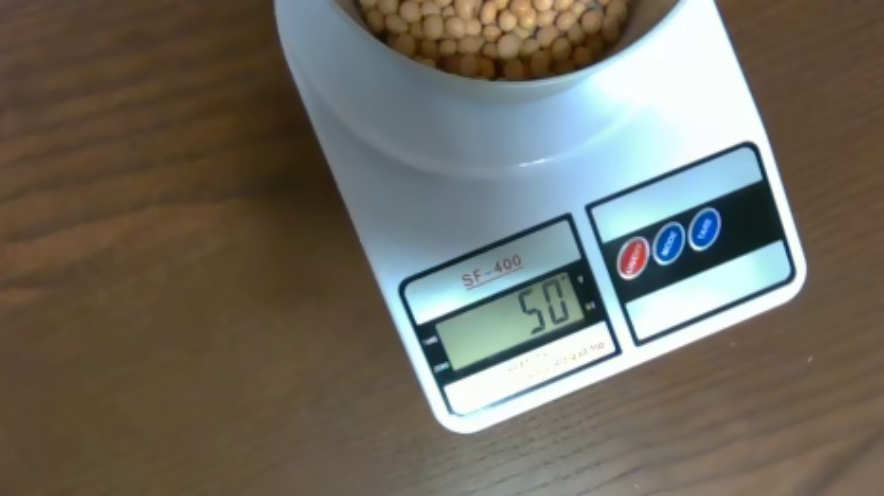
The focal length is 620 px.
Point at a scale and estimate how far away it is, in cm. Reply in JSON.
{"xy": [570, 216], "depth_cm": 22.2}
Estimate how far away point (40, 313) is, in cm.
23.4
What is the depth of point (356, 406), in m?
0.24
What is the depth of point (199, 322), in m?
0.24
